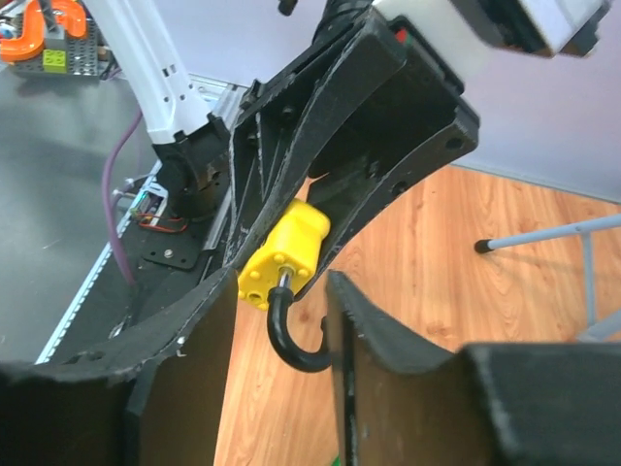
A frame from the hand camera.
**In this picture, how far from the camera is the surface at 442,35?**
17.4 centimeters

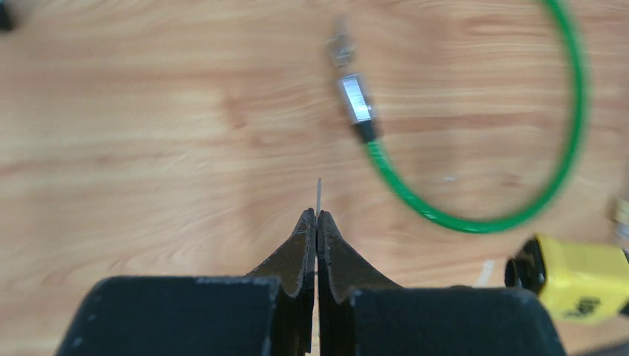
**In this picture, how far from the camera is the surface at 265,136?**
26.6 centimeters

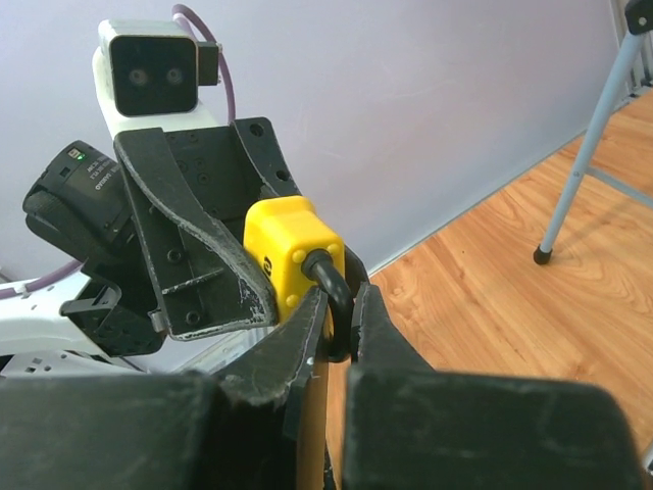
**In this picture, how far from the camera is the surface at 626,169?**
55.9 centimeters

